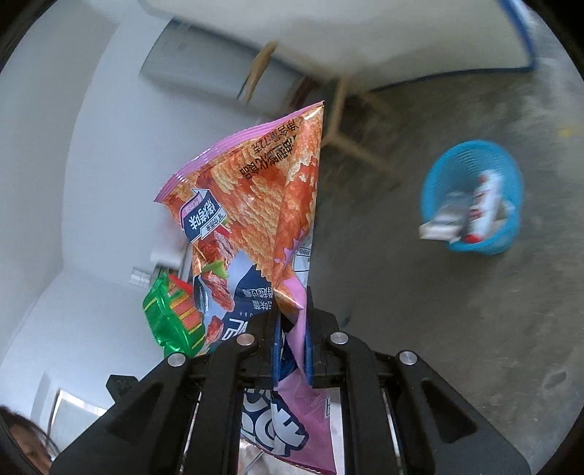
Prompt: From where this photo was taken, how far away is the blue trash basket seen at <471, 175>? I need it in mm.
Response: Looks like 418 mm.

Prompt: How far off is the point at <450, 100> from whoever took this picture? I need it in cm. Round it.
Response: 58 cm, roughly.

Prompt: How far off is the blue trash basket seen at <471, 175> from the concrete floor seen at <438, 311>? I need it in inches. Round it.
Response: Around 15 in, point to point.

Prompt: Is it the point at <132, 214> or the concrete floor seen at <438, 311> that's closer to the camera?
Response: The concrete floor seen at <438, 311> sits closer.

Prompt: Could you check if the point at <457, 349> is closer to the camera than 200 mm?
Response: No.

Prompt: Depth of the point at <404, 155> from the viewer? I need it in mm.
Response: The point at <404, 155> sits about 813 mm away.

